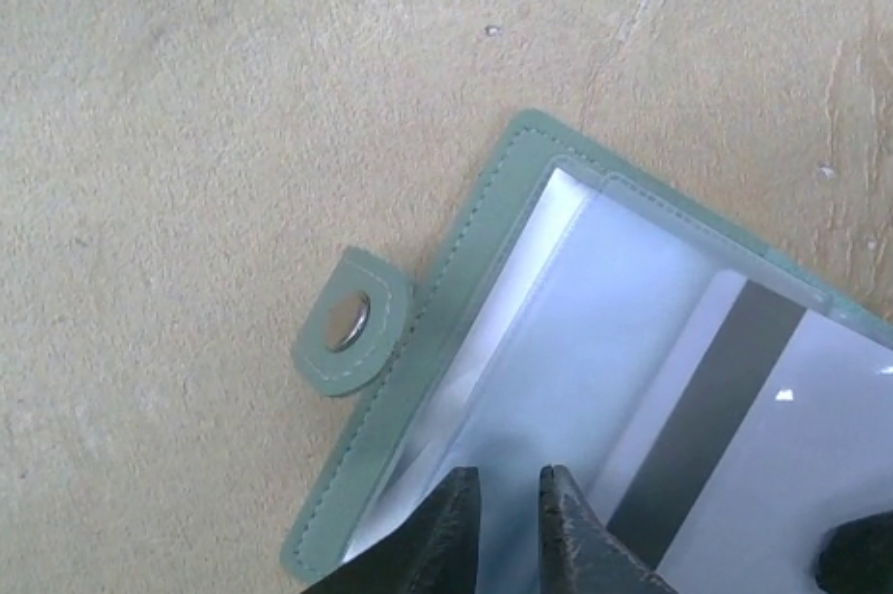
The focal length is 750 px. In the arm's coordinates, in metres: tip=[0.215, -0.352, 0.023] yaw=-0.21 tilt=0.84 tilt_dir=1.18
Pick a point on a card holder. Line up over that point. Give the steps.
Card holder: pixel (602, 330)
Going straight down, the gripper lands at: (505, 480)
Error right in the image ≈ 0.019 m
Error up in the image ≈ 0.030 m
Image right, in the arm's axes = (cos(yaw), sin(yaw)) = (cos(-0.21), sin(-0.21)) = (0.978, -0.208)
Image up, in the arm's axes = (-sin(yaw), cos(yaw)) = (0.208, 0.978)
Move = error right × image right + error up × image up = 0.019 × (0.978, -0.208) + 0.030 × (0.208, 0.978) = (0.025, 0.025) m
Target = tip + move = (0.215, -0.352) + (0.025, 0.025) = (0.240, -0.327) m
Distance to move = √(0.025² + 0.025²) = 0.035 m
Lined up to begin with (within 0.02 m)? 0.035 ≥ 0.02, so no
